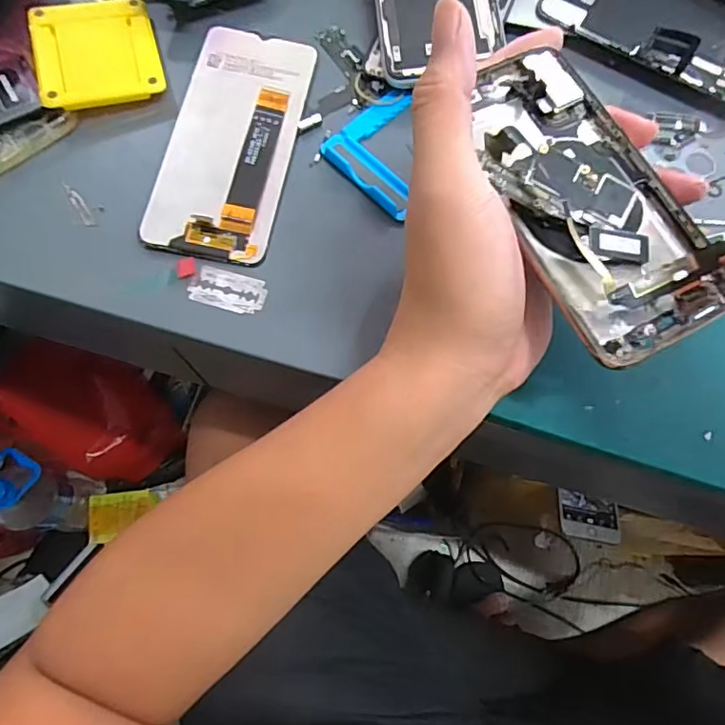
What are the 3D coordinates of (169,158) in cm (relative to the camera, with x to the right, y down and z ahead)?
(-11.1, -11.7, 31.2)

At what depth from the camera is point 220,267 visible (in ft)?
0.98

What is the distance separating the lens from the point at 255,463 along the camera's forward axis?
248 mm

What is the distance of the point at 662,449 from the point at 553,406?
0.178ft

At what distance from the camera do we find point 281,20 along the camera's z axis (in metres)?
0.35

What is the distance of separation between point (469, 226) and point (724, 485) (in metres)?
0.18

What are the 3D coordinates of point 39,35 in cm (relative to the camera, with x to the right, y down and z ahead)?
(-19.5, -19.7, 32.6)

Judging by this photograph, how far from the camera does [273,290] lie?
0.980 feet

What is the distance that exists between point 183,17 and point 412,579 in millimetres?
831

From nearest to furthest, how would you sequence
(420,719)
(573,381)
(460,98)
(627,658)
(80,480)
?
1. (460,98)
2. (573,381)
3. (420,719)
4. (627,658)
5. (80,480)

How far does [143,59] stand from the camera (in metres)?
0.33

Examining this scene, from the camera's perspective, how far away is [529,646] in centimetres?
53.5

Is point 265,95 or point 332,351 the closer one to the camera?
point 332,351

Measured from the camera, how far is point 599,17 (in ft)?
1.14

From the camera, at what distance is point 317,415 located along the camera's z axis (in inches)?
9.48

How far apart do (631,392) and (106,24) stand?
373 millimetres

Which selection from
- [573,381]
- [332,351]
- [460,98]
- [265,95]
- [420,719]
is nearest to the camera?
[460,98]

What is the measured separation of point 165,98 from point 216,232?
10.0cm

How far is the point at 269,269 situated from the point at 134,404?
0.70 meters

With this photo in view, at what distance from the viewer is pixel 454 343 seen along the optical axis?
0.674 feet

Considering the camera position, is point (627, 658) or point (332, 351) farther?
point (627, 658)

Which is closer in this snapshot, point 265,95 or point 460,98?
point 460,98

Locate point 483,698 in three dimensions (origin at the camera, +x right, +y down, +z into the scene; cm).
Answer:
(10.8, 30.1, 48.8)
